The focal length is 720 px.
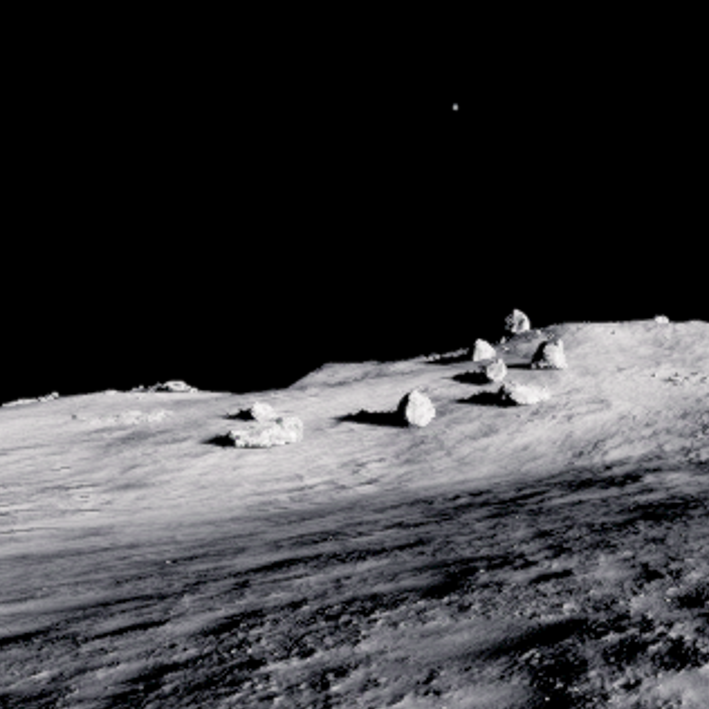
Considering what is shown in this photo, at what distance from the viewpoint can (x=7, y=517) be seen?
27.9 meters

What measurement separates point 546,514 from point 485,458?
68.8 feet

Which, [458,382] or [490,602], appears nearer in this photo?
[490,602]

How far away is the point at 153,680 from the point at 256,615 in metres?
2.00

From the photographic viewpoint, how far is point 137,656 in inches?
230

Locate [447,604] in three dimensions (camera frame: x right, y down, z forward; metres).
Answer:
(0.84, 2.32, 6.34)

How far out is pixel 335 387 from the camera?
58156 mm

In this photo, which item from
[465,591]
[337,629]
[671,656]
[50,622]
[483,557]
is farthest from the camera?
[483,557]

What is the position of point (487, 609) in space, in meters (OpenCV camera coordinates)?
(1.15, 2.22, 5.93)

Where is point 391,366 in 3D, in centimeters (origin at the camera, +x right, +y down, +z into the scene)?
(433, 168, 8003)

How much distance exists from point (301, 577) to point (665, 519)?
6.03 m

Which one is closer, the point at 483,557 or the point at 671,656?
the point at 671,656

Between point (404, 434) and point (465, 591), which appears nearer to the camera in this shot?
point (465, 591)

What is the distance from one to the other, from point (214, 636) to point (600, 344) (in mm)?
71242

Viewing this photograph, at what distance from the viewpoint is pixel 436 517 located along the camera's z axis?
52.8 ft

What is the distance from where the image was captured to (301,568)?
9957mm

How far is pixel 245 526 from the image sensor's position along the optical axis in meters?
19.9

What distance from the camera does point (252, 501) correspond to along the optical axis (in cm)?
3056

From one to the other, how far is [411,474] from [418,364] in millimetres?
46493

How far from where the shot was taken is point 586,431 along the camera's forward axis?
37616 mm

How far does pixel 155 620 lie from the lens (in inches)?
289

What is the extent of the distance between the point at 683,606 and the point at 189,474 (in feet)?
108

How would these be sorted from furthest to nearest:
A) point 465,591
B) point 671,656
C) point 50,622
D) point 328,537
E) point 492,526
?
point 328,537 > point 492,526 > point 50,622 > point 465,591 > point 671,656
